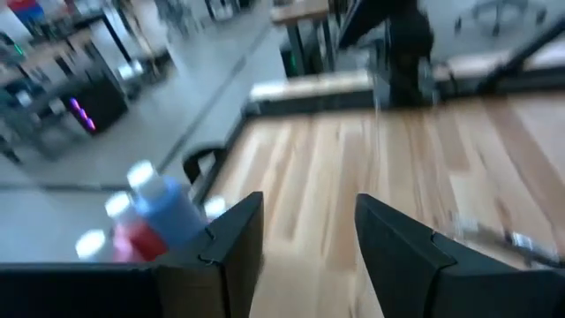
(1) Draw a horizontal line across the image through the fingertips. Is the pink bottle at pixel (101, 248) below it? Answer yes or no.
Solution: Yes.
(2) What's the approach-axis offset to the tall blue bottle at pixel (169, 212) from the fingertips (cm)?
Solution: Approx. 15.5cm.
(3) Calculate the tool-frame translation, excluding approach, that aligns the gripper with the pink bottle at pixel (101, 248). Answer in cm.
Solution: Shift 18.3cm to the left and 11.3cm down.
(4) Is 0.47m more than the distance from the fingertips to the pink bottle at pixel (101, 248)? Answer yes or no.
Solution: yes
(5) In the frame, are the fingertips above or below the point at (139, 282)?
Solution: In the frame, the fingertips are above the point at (139, 282).
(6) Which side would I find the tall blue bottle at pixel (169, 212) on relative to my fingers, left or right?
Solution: Looks like left.
